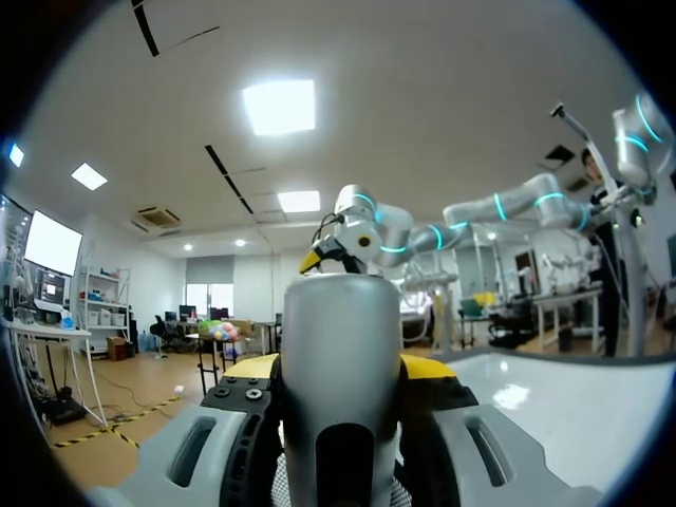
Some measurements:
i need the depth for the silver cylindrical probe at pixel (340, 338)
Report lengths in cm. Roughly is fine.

The camera is 8 centimeters from the silver cylindrical probe at pixel (340, 338).

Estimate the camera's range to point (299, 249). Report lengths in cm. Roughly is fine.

504 centimeters.

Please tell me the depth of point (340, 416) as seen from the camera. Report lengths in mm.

About 72 millimeters.

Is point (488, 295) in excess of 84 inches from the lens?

Yep

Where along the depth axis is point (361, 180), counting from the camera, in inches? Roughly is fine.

The depth is 115 inches.

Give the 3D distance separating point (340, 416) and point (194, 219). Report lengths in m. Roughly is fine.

Somewhere around 4.28 meters.

